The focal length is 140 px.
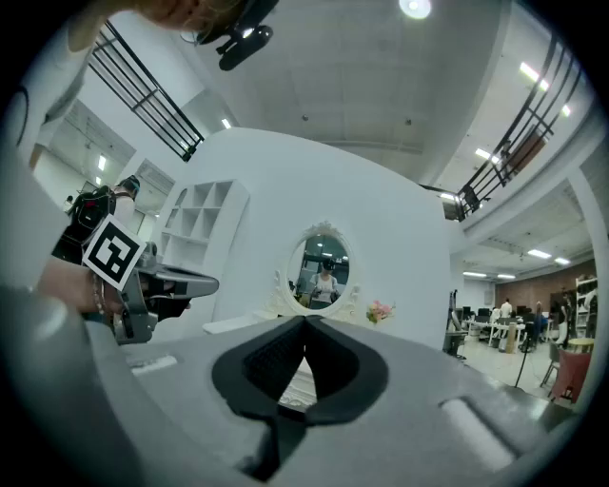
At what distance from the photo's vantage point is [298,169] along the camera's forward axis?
1.457 meters

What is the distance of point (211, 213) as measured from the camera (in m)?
1.214

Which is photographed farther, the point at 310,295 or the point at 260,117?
the point at 260,117

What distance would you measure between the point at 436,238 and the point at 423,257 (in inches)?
8.75

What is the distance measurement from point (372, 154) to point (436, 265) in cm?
493.4

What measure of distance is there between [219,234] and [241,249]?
0.238 m

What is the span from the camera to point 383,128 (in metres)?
3.456

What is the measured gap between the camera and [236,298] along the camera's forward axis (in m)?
1.097

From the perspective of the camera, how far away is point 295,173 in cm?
144.3

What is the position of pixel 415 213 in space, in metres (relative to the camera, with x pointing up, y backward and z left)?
(0.253, -1.046, -0.937)

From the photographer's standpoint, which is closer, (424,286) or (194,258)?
(424,286)

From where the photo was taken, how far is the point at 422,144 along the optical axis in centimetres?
328.9

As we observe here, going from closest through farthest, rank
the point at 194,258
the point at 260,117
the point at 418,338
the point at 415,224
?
the point at 418,338 → the point at 415,224 → the point at 194,258 → the point at 260,117

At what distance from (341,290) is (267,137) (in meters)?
2.296

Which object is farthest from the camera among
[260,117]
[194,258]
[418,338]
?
[260,117]

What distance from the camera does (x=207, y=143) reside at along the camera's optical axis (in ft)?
7.867

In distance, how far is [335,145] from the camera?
4492 mm

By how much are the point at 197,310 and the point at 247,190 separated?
4.340 ft

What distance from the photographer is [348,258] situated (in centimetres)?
101.2

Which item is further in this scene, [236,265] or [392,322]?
[236,265]

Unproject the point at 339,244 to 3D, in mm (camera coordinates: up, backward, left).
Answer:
(-16, -1101, -259)

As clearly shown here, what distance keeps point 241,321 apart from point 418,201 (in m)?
1.739

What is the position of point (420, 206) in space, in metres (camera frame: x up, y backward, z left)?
(0.320, -1.057, -1.010)
